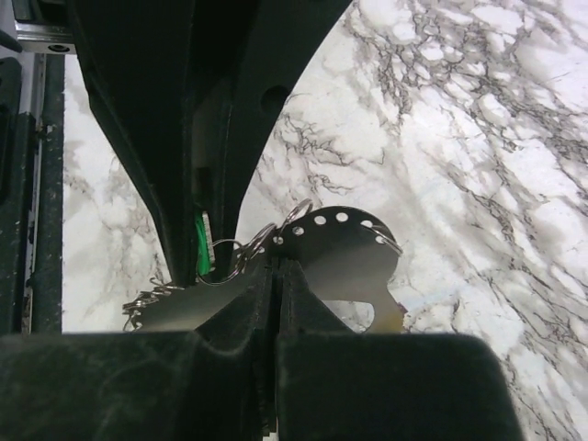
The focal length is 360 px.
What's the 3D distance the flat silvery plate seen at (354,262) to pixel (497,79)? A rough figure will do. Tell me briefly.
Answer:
Roughly 0.29 m.
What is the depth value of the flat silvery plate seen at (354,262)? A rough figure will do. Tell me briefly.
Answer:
Somewhere near 0.15 m.
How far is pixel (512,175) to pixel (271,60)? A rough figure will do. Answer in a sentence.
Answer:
I'd say 0.26 m.
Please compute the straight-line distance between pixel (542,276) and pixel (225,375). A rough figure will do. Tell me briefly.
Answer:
Close to 0.25 m.
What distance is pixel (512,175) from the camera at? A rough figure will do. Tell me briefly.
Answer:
About 0.27 m.
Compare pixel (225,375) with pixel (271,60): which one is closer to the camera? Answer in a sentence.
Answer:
Pixel (225,375) is in front.
